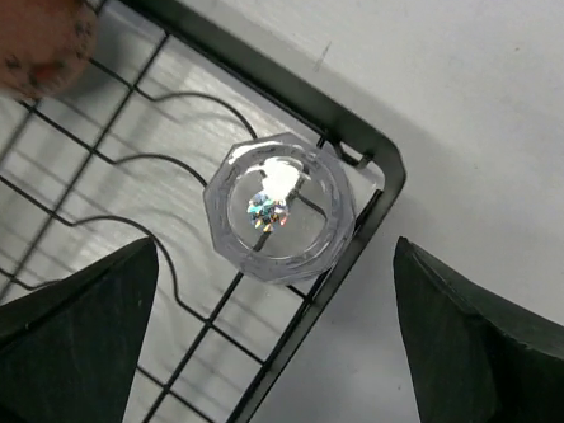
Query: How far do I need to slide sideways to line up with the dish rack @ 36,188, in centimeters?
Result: left 13.0 centimeters
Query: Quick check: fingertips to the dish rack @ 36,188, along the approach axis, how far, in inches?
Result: roughly 3.4 inches
